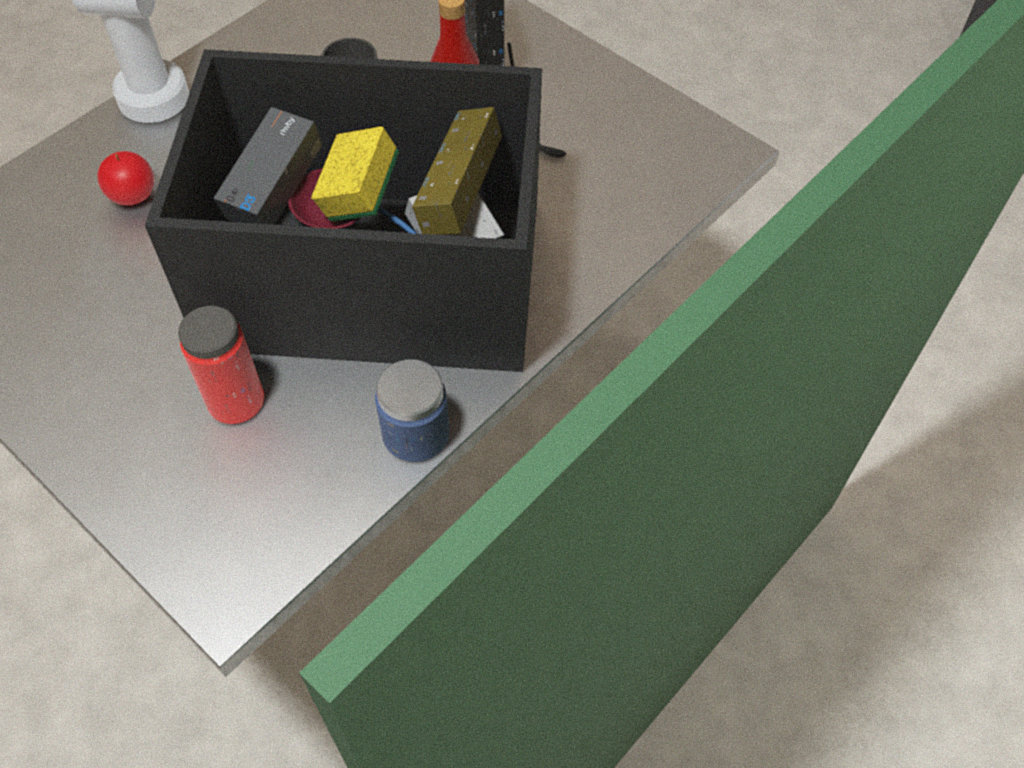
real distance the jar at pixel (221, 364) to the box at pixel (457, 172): 31 centimetres
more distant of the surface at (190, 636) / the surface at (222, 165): the surface at (222, 165)
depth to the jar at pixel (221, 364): 111 centimetres
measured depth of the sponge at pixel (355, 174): 114 centimetres
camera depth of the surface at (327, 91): 124 centimetres
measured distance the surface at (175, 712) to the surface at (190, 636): 74 centimetres
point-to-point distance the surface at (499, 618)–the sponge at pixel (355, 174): 66 centimetres
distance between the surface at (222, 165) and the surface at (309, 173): 13 centimetres
